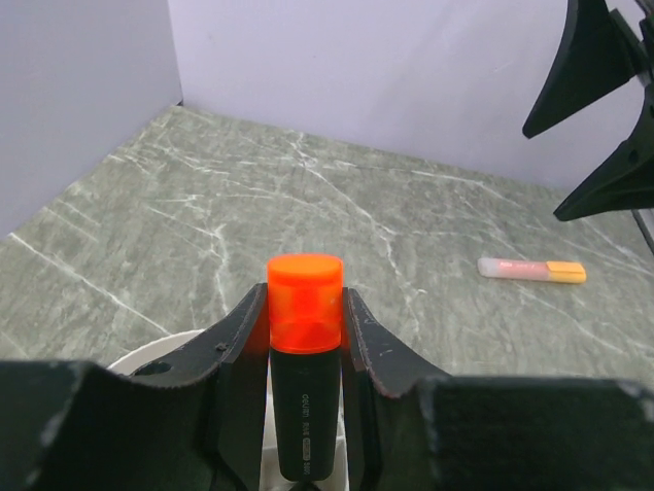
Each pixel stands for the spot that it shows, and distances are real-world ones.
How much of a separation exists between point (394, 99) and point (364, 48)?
3.19 inches

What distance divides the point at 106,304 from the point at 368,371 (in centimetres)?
35.5

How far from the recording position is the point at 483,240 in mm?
480

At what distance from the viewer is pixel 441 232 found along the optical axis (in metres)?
0.482

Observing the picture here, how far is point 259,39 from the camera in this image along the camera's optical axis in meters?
0.573

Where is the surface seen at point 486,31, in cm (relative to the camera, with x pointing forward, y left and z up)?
(49.6, -19.7, 26.5)

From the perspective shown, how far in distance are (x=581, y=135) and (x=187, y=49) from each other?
1.911ft

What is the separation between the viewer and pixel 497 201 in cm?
54.1

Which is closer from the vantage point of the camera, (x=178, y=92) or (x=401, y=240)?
(x=401, y=240)

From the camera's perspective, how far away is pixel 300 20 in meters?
0.543

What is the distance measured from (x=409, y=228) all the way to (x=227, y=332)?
0.407m

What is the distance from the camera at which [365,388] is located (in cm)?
6.3

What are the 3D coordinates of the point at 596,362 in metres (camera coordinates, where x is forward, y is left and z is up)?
(0.371, -0.251, -0.109)

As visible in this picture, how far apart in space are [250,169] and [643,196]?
41.8 cm

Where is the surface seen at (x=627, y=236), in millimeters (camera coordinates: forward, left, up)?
(517, -389, 12)

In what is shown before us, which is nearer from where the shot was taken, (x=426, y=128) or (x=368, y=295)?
(x=368, y=295)

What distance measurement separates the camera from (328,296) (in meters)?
0.133

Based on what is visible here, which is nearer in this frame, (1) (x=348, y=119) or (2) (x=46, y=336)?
(2) (x=46, y=336)

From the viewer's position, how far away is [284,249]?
1.426 ft

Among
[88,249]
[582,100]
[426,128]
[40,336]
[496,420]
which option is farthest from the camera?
[426,128]

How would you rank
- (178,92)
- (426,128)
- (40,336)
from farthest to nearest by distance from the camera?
1. (178,92)
2. (426,128)
3. (40,336)

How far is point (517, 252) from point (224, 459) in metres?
0.468

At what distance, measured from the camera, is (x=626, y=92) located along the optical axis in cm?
50.2
